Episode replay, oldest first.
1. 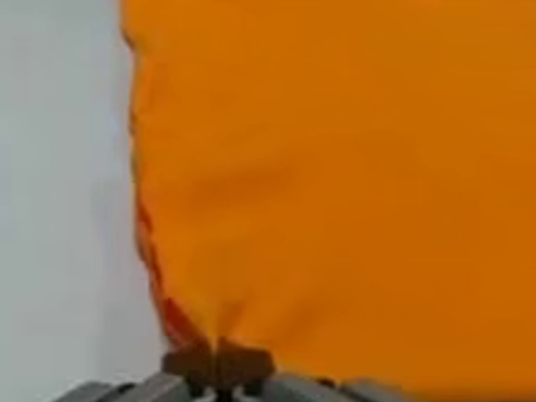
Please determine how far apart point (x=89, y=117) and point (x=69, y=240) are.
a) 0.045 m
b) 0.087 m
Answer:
b)
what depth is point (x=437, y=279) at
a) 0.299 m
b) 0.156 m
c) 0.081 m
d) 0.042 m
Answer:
a)
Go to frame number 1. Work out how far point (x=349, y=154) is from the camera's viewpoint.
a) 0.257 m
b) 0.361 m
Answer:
b)
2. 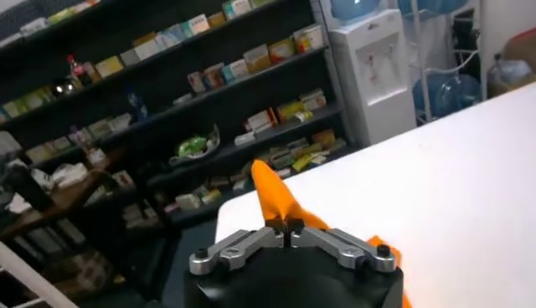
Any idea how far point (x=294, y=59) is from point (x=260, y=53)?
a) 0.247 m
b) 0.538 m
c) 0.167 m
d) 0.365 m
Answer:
a)
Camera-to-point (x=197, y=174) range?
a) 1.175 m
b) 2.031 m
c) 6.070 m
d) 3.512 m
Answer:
b)
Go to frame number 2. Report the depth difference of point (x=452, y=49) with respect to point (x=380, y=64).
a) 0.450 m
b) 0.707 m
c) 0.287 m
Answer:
c)
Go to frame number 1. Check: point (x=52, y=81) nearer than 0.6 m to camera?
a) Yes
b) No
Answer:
a)
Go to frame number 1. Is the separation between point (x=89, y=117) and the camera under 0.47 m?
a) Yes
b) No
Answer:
a)
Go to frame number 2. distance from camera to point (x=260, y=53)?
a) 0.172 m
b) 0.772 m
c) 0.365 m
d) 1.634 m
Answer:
d)
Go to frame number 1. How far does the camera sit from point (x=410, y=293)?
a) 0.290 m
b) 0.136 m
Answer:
a)
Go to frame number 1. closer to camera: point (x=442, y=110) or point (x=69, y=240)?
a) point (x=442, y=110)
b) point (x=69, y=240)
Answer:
b)
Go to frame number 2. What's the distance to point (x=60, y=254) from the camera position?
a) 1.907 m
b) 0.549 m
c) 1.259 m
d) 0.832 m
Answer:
a)
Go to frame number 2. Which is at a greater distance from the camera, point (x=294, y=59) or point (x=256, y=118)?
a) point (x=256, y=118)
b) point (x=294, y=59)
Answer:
a)
